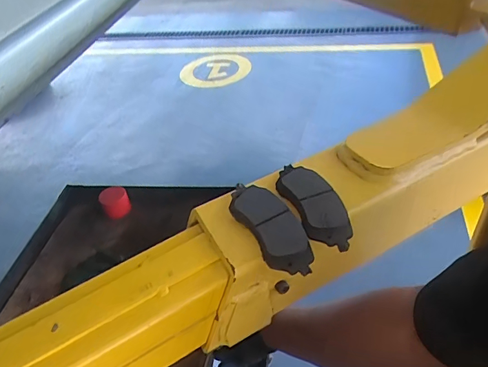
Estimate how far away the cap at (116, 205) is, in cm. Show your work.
Endpoints: (98, 201), (130, 201)
Real span ≈ 7.5 cm
Span in pixels = 130 − 98 = 32 px
Focal length ≈ 400 px
Depth = focal length × real span / span in pixels = 400 × 7.5 / 32 = 93.8 cm
